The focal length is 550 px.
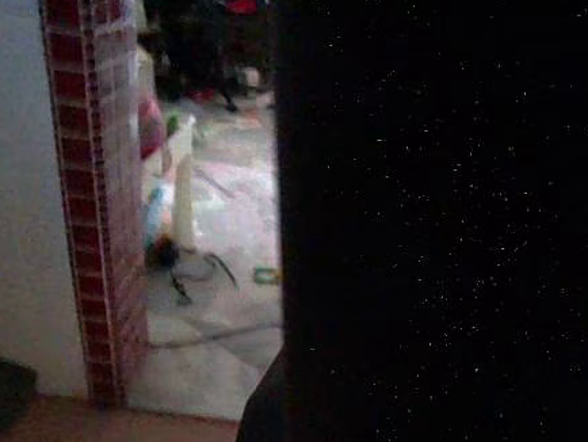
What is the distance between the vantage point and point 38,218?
0.877 metres

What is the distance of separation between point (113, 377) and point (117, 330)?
0.103 metres

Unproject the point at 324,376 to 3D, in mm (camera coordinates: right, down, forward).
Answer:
(3, 16, 55)

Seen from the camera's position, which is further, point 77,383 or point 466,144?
point 77,383

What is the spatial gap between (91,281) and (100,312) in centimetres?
6.3

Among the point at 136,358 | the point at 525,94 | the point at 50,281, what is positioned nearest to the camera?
the point at 525,94

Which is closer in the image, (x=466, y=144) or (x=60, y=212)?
(x=466, y=144)

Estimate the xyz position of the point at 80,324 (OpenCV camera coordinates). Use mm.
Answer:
(-367, 180, 967)

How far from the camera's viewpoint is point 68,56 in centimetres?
74.9

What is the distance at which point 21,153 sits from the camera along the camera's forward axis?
0.828 metres

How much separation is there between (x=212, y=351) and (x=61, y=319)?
1.123 feet

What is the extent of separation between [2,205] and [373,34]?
0.943 metres

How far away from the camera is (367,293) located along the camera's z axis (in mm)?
53

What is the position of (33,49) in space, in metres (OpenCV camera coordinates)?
(-0.336, -0.221, 0.749)

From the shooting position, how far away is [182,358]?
1.175 meters

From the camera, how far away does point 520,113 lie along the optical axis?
4.7cm

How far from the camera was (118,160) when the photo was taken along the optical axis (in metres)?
0.906

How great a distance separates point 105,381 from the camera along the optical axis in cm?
102.2

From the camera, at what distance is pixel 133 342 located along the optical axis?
1076mm

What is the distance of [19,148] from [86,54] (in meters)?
0.179

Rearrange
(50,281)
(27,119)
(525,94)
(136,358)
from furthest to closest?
(136,358) > (50,281) > (27,119) > (525,94)

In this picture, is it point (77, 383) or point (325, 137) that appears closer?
point (325, 137)
